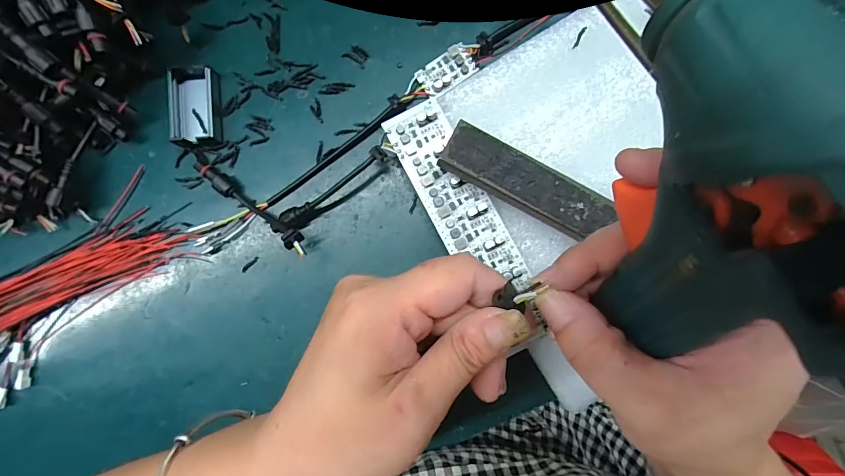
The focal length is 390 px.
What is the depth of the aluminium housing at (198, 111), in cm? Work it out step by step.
Edges: (194, 66), (194, 146)
Real size ≈ 5.5 cm
Apparent size = 146 - 66 = 80 px
Distance = focal length · real size / apparent size = 390 · 5.5 / 80 = 26.8 cm
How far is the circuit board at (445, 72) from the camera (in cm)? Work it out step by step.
Edges: (418, 88), (478, 47)
Real size ≈ 5.1 cm
Apparent size = √((478 - 418)² + (88 - 47)²) = 73 px
Distance = focal length · real size / apparent size = 390 · 5.1 / 73 = 27.2 cm
